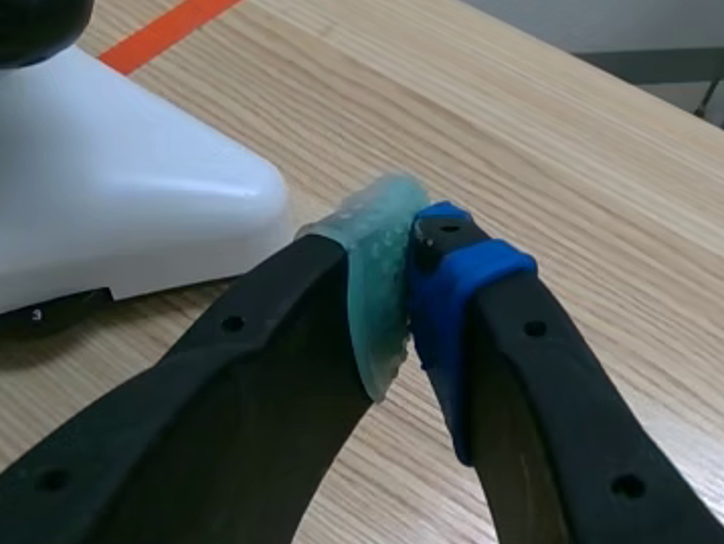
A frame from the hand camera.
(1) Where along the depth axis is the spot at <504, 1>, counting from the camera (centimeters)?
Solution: 128.9 cm.
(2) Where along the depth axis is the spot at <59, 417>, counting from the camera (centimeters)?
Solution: 28.6 cm.
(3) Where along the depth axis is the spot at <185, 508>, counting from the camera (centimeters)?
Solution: 7.8 cm.
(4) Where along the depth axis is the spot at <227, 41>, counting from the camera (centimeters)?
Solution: 39.9 cm.
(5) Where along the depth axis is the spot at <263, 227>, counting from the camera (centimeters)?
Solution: 29.3 cm.
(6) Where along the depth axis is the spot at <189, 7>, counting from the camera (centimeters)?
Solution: 41.2 cm.
